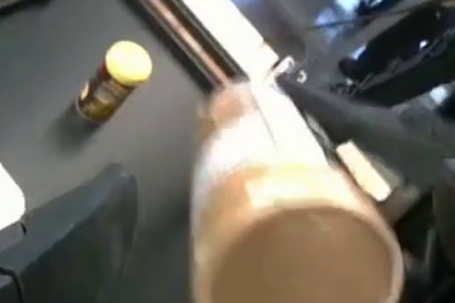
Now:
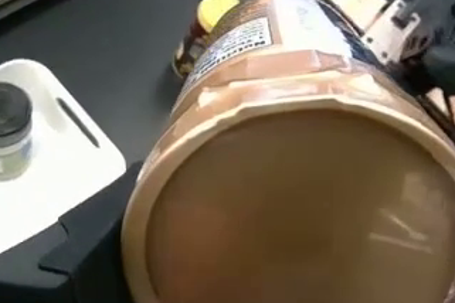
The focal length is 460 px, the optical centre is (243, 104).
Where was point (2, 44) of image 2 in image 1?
out of view
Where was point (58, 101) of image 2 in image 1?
out of view
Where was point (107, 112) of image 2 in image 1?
[5, 147]
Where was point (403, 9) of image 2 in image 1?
[292, 67]
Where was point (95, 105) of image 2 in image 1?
out of view
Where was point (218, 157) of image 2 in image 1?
moved
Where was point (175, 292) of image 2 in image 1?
moved
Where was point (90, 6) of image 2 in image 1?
out of view
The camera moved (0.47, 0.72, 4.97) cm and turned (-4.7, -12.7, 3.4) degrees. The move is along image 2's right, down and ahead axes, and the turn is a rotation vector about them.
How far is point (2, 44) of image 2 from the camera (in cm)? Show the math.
Match in image 1: out of view, so can't triangulate
Estimated depth ~ 46.8 cm
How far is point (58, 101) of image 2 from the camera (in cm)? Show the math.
Match in image 1: out of view, so can't triangulate
Estimated depth ~ 39.6 cm
